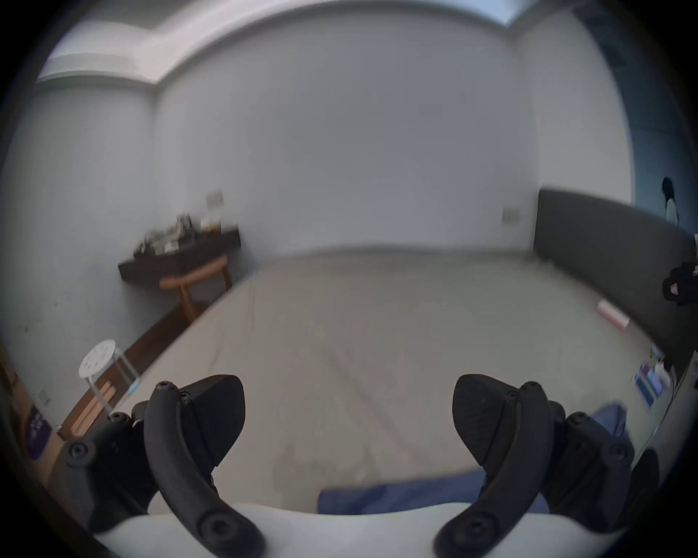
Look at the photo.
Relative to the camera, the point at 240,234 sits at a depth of 55.1 inches.
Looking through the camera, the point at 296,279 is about 40.3 inches away.
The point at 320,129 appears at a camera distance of 42.0 inches.
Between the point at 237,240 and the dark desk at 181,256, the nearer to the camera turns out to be the dark desk at 181,256.
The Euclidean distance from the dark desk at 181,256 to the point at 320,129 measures 43.7 inches.
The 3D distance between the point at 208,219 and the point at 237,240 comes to 10.7 inches.
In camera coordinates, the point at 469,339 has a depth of 20.8 inches.
